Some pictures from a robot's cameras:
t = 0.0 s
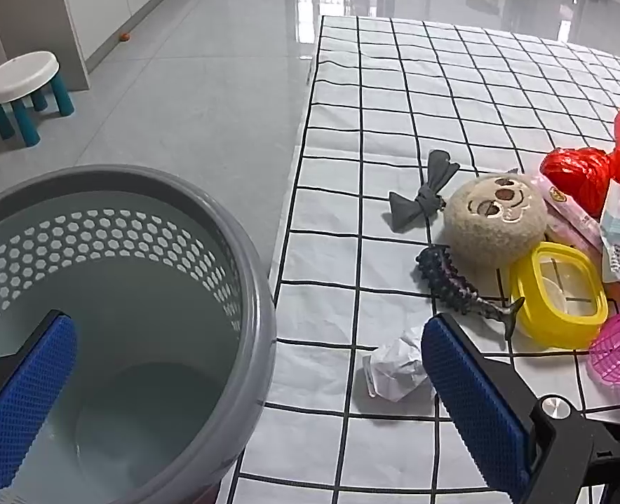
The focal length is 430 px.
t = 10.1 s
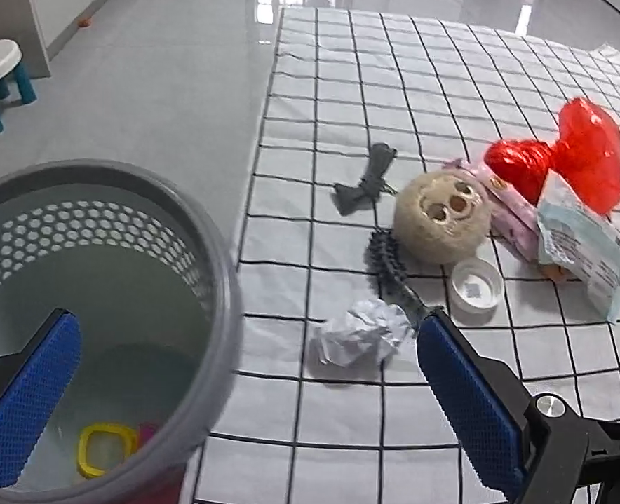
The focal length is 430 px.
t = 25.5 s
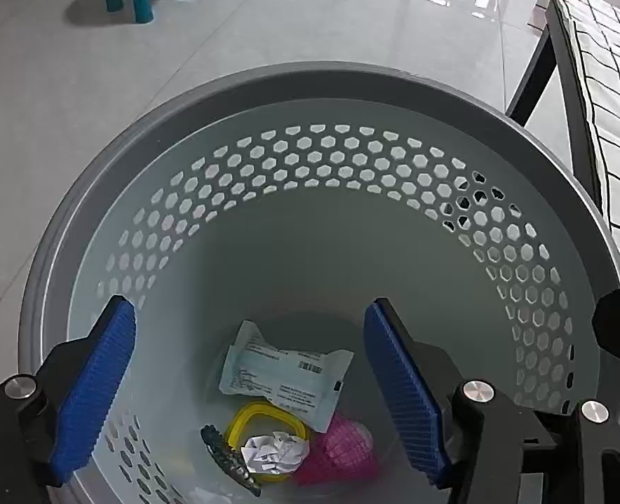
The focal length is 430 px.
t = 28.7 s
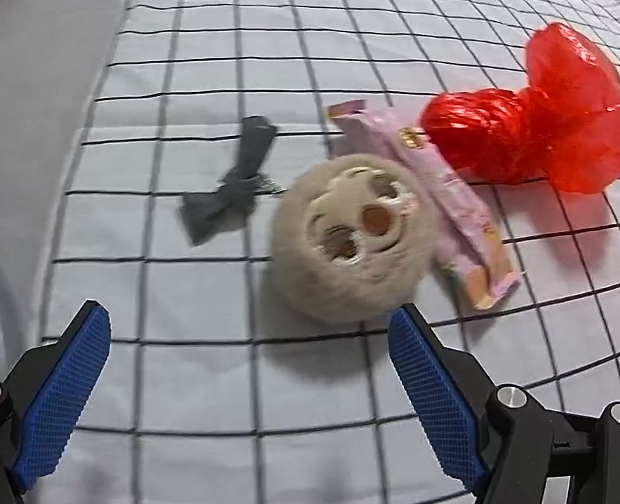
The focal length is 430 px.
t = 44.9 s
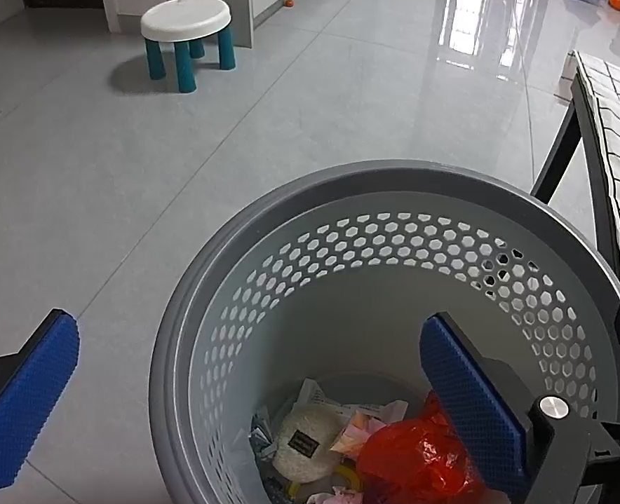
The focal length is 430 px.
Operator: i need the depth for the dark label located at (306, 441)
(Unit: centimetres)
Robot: 34.5cm
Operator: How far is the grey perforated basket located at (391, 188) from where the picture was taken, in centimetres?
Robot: 27.4cm
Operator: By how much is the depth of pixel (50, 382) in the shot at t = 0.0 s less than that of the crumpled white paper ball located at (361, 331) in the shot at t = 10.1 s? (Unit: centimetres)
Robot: 13.8cm
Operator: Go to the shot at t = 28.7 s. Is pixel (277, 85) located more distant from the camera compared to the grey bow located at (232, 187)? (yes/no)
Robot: Yes
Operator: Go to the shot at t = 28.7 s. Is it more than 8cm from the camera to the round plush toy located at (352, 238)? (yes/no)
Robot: Yes
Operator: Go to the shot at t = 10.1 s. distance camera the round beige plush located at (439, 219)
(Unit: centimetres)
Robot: 27.5cm
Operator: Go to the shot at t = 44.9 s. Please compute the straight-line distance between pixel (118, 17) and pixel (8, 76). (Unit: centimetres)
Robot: 48.5cm
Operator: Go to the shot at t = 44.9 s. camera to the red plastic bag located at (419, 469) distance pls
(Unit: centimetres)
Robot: 27.4cm
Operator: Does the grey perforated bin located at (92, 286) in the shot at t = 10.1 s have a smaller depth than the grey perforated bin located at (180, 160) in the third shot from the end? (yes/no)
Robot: No
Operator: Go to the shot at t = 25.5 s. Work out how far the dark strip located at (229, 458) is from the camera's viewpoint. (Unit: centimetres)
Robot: 32.0cm
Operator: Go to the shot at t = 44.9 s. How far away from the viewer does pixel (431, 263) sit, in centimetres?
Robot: 31.9cm
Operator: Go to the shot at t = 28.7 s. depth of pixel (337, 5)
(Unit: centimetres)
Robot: 32.2cm
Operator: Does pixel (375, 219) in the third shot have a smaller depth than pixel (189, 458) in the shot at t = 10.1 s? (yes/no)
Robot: No
